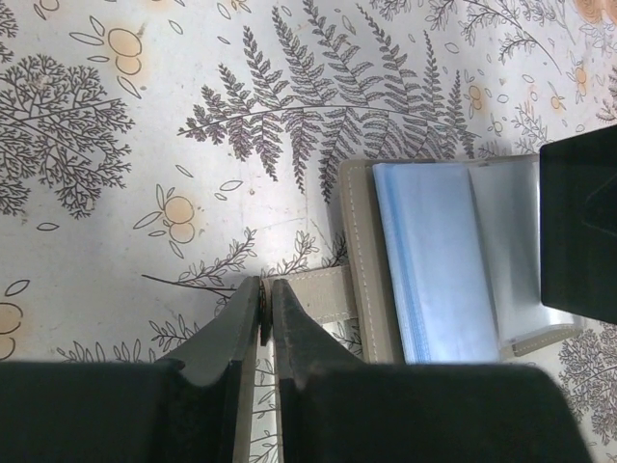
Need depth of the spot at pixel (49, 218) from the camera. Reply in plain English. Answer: 11.8 centimeters, roughly.
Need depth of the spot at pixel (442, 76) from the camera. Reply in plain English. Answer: 22.0 centimeters, roughly.
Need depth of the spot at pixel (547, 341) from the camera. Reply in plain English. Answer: 22.9 centimeters, roughly.
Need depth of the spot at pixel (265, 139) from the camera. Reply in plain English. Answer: 16.1 centimeters, roughly.
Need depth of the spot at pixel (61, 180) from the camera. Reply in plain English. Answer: 12.1 centimeters, roughly.
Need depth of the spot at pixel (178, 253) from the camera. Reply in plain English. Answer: 13.8 centimeters, roughly.
